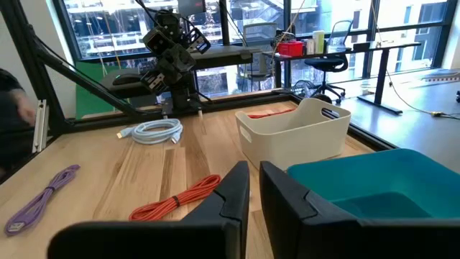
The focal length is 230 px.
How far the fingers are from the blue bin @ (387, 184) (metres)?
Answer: 0.310 m
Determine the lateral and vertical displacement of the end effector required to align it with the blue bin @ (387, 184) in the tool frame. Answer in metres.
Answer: 0.208 m right, then 0.134 m down
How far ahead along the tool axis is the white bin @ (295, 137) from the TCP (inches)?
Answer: 10.2 in
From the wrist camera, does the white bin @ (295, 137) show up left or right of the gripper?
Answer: Right
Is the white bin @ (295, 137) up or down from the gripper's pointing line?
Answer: Down
